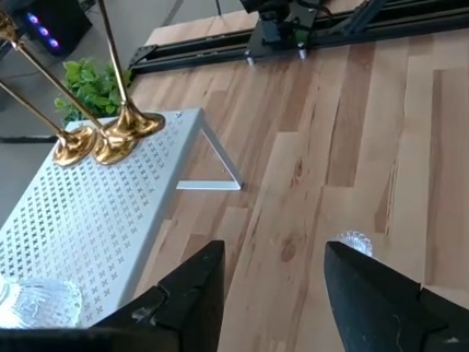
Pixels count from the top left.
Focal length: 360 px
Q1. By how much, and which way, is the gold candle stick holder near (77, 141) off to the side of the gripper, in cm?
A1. left 22.3 centimetres

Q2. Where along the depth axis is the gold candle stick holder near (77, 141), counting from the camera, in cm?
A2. 45.6 centimetres

